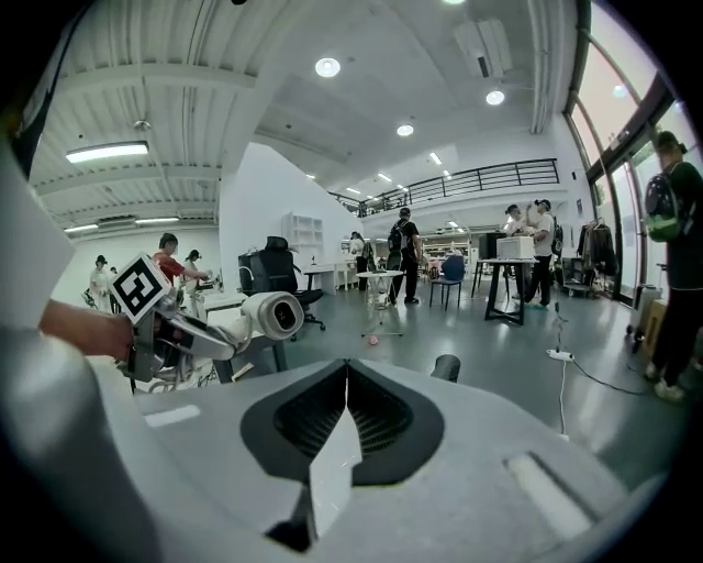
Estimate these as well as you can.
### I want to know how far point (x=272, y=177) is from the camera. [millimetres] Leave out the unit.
3048

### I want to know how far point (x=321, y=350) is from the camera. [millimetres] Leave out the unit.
1442

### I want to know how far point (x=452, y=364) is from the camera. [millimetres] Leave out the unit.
221

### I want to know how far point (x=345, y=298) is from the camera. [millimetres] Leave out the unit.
3375

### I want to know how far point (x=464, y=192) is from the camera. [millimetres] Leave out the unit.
4251

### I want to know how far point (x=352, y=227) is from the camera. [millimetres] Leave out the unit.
5092

